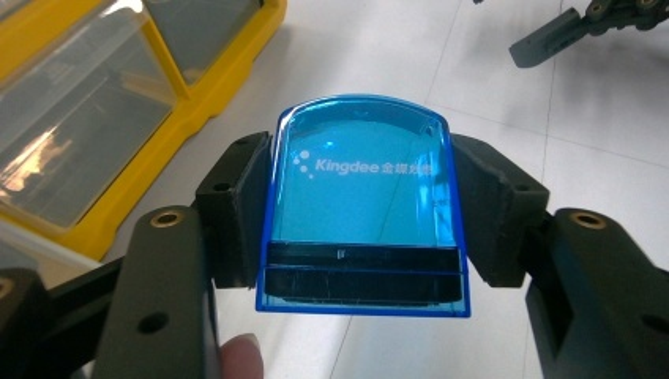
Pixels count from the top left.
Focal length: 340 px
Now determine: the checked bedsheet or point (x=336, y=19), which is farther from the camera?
No checked bedsheet in this image.
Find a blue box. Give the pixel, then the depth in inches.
(x=363, y=206), 3 inches
